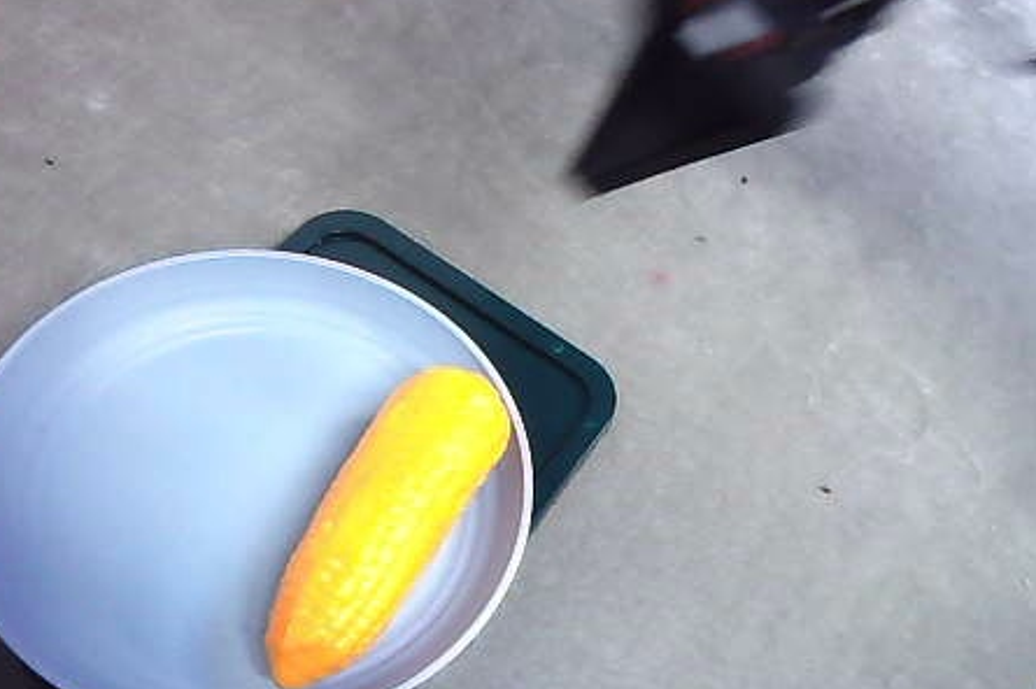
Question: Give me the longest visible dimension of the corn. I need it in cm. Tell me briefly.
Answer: close to 13.8 cm

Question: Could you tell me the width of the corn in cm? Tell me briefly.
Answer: I'd estimate 4.6 cm.

